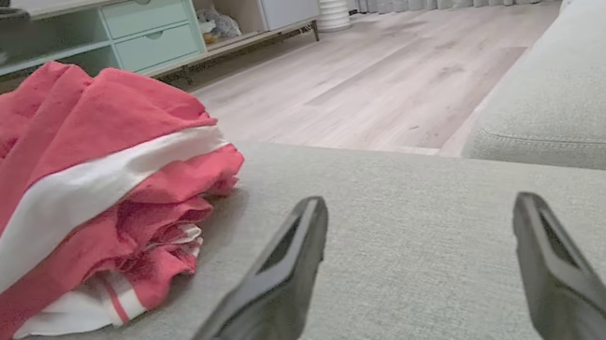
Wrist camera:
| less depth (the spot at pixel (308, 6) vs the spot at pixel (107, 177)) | The spot at pixel (107, 177) |
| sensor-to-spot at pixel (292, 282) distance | 9 cm |
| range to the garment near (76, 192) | 29 cm |
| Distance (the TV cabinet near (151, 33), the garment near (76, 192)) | 215 cm |
